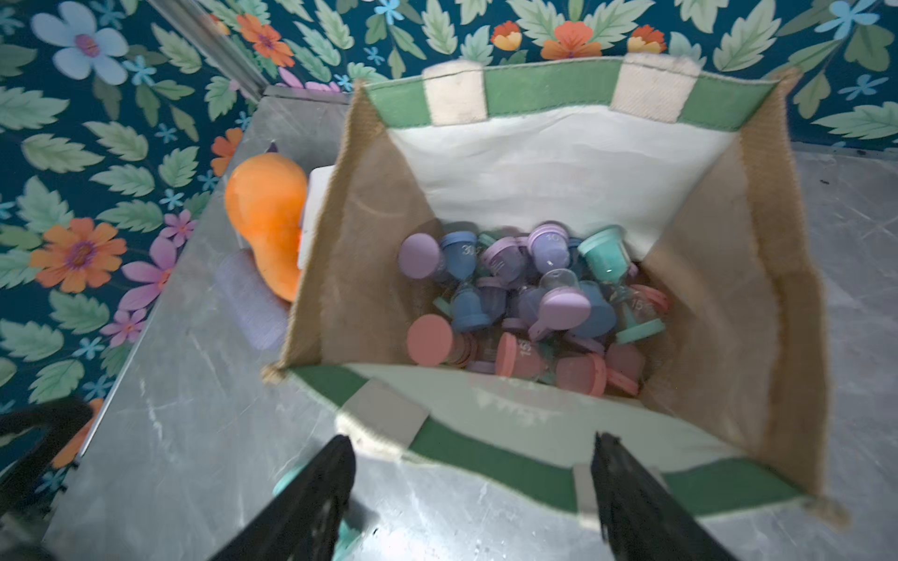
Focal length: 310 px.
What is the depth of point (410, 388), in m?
0.186
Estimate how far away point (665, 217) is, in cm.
26.7
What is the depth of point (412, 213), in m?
0.302
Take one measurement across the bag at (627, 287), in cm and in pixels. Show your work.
Real size ≈ 24.0 cm
Endpoints: (295, 301), (819, 280)
Size in pixels = √((819 - 295)² + (301 - 280)²) = 524 px
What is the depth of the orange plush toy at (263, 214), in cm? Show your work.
Real size ≈ 15.4 cm
Endpoints: (259, 271), (269, 152)
Size in pixels = √((269 - 259)² + (271 - 152)²) = 119 px
Distance from the camera = focal length · real size / size in pixels = 310 · 15.4 / 119 = 40.1 cm
